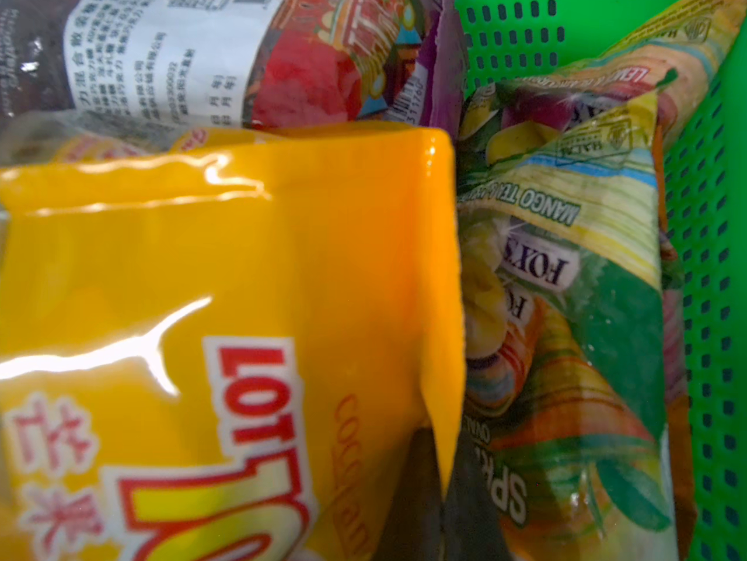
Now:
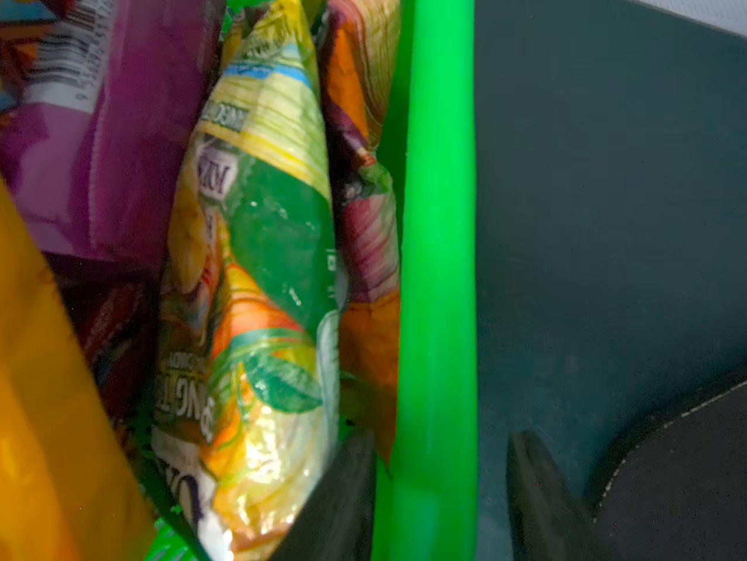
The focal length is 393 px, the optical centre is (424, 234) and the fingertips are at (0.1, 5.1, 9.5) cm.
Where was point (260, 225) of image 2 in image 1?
[611, 327]
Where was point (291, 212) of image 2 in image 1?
[642, 318]
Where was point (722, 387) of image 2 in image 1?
out of view
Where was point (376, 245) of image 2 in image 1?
[671, 344]
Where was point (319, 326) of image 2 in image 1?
[661, 439]
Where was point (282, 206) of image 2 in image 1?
[634, 311]
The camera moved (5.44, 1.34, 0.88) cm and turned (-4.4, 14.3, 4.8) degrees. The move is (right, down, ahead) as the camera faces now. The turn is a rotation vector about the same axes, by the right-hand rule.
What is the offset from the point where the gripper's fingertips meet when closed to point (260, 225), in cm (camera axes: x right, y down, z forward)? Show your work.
Same point in image 1: (611, 327)
Lens distortion: small
Corrected for the turn = (611, 327) rotated by (4.4, -14.3, -4.8) degrees = (505, 279)
Shift in x = 505 − 260 = 245 px
Pixels from centre = 505 − 424 = 81 px
Depth = (focal length × move right − pixels from centre × move ahead) / shift = (393 × 5.44 − 81 × 0.88) / 245 = (2137.92 − 71.28) / 245 = 2066.64 / 245 = 8.4 cm
Right of the camera = (x − centre x) × depth / focal length = (260 − 424) × 8.4 / 393 = -3.5 cm
Down from the camera = (y − centre y) × depth / focal length = (225 − 234) × 8.4 / 393 = -0.2 cm
From the fingertips = (right, down, depth) − fingertips = (-3.5, -0.2, 8.4) − (0.1, 5.1, 9.5) = (-3.6, -5.3, -1.1) cm
Between the fingers? no
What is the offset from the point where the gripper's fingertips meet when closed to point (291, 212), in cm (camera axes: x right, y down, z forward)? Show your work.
Same point in image 1: (642, 318)
Lens distortion: small
Corrected for the turn = (642, 318) rotated by (4.4, -14.3, -4.8) degrees = (530, 268)
Shift in x = 530 − 291 = 239 px
Pixels from centre = 530 − 424 = 106 px
Depth = (focal length × move right − pixels from centre × move ahead) / shift = (393 × 5.44 − 106 × 0.88) / 239 = (2137.92 − 93.28) / 239 = 2044.64 / 239 = 8.6 cm
Right of the camera = (x − centre x) × depth / focal length = (291 − 424) × 8.6 / 393 = -2.9 cm
Down from the camera = (y − centre y) × depth / focal length = (212 − 234) × 8.6 / 393 = -0.5 cm
From the fingertips = (right, down, depth) − fingertips = (-2.9, -0.5, 8.6) − (0.1, 5.1, 9.5) = (-3.0, -5.6, -0.9) cm
Between the fingers? no
